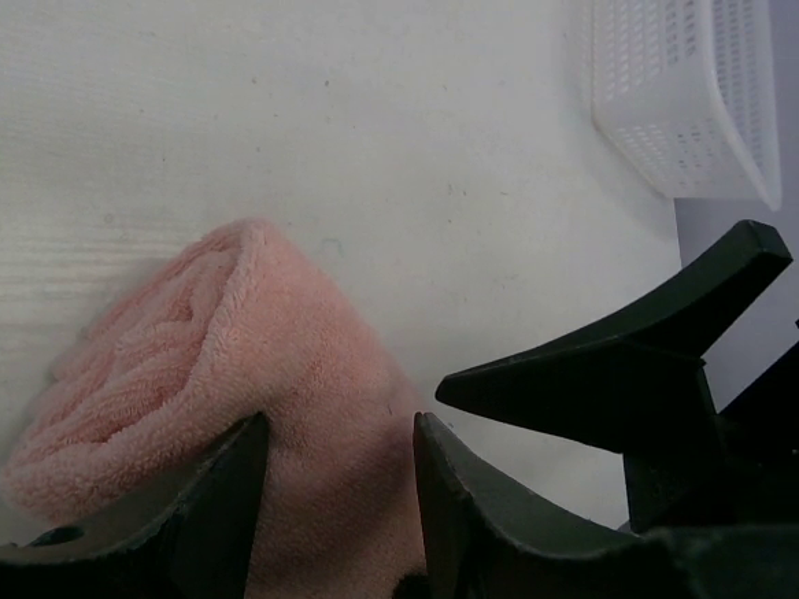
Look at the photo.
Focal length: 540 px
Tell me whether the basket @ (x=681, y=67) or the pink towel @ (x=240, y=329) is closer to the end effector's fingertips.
The jaws are nearer to one of the basket and the pink towel, namely the pink towel.
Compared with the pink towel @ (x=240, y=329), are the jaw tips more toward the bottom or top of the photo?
The jaw tips are nearer the bottom of the photo than the pink towel @ (x=240, y=329).
